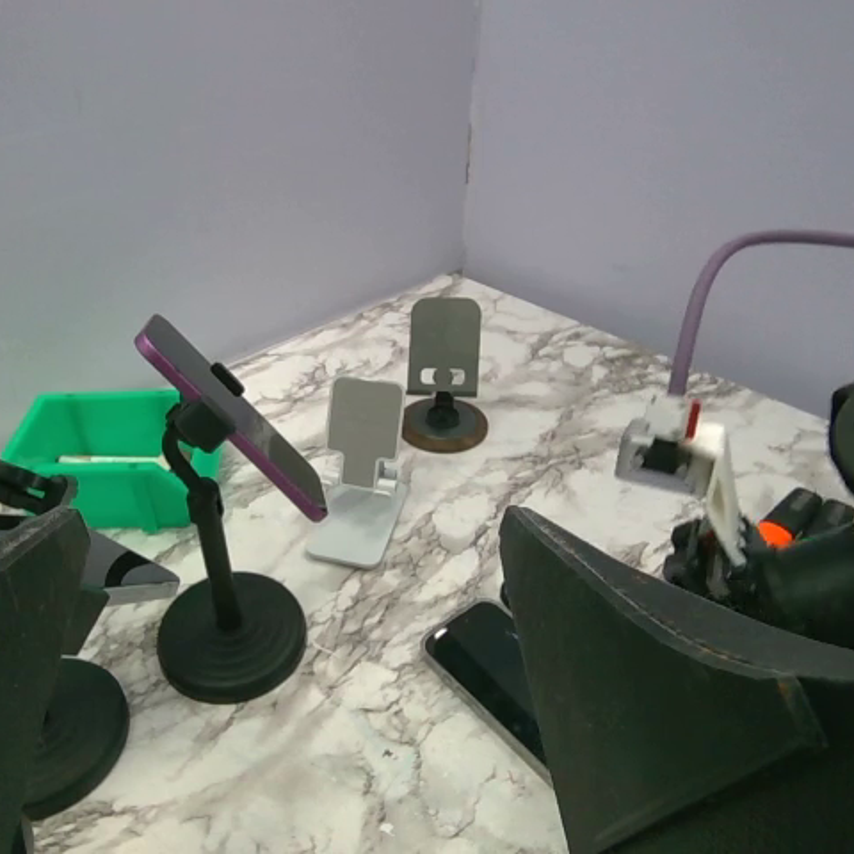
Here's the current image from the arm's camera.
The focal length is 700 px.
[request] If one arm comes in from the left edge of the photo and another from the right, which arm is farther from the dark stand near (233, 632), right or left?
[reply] right
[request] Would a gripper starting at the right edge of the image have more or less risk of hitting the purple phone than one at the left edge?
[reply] less
